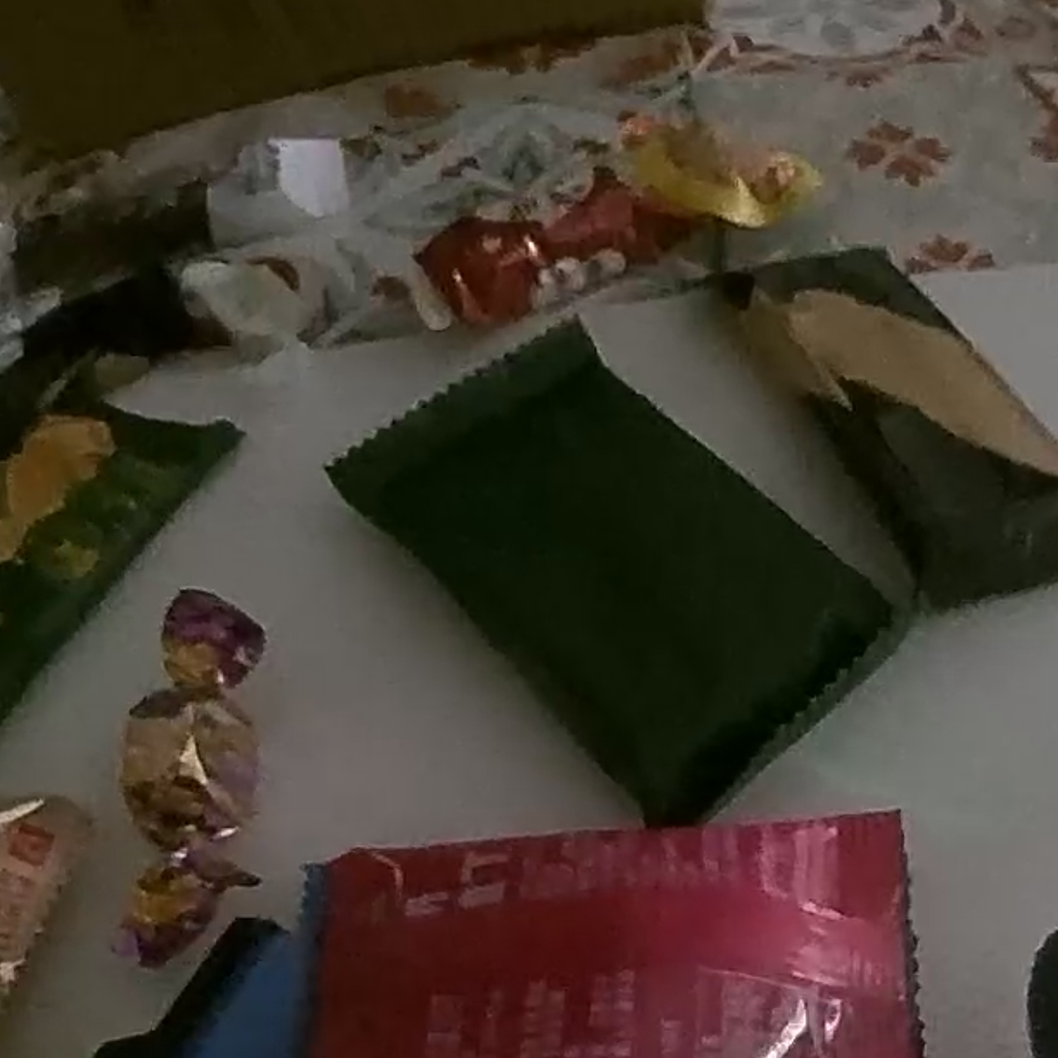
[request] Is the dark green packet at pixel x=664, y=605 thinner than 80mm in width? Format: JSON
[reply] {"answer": true}
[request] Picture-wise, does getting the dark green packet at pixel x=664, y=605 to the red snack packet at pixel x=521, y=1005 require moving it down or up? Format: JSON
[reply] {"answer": "down"}
